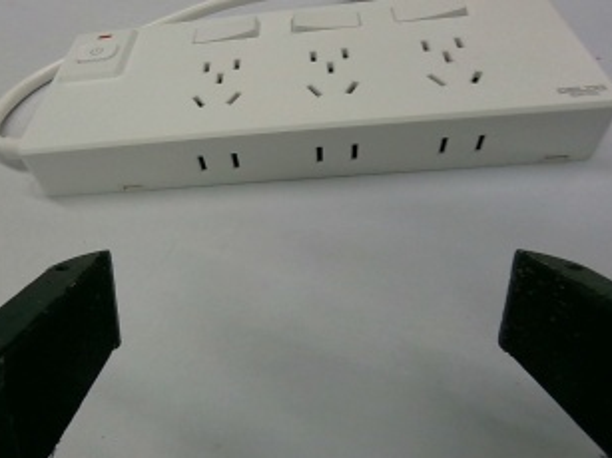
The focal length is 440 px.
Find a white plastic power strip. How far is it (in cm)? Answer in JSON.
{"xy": [381, 86], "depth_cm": 15.7}
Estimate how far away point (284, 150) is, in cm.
15.7
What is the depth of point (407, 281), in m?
0.135
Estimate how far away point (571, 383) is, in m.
0.076
